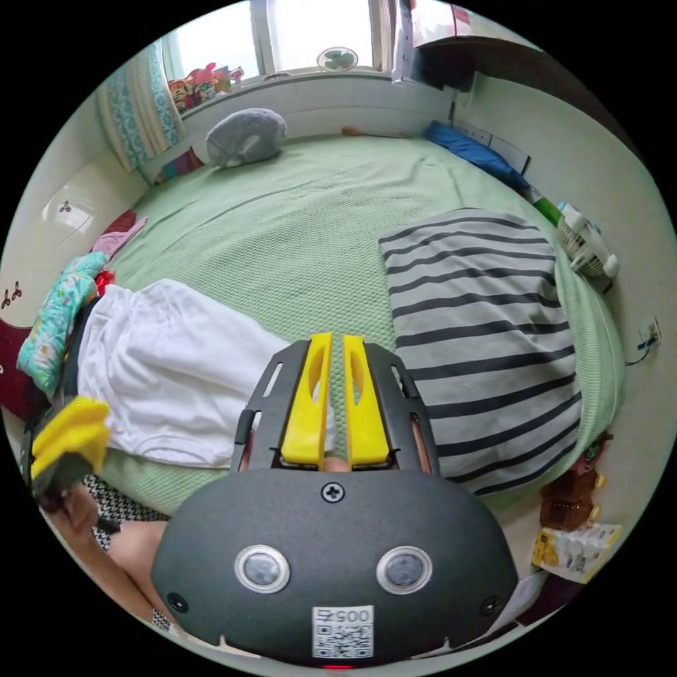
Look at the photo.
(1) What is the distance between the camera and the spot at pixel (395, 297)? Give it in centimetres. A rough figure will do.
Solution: 23
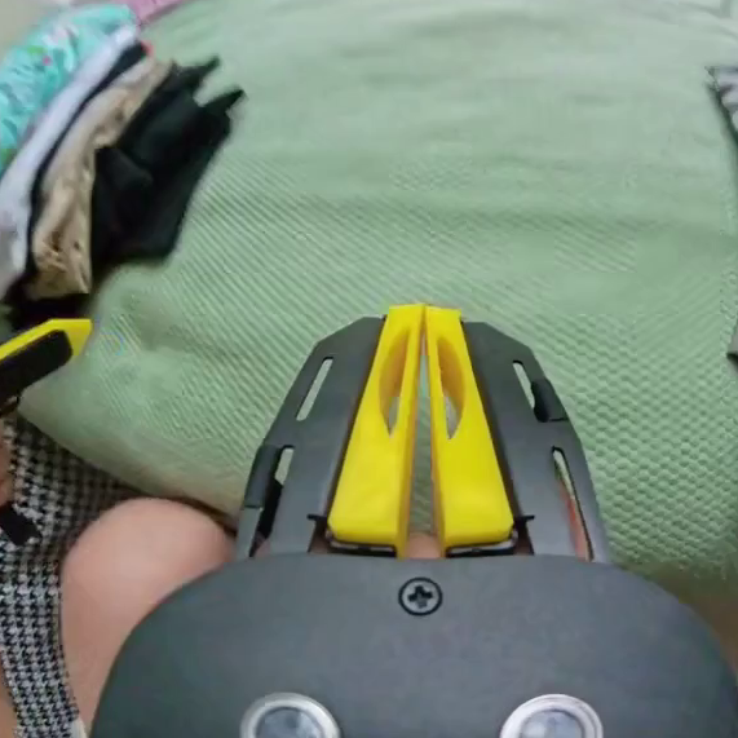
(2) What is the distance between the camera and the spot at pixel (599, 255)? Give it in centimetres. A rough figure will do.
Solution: 19
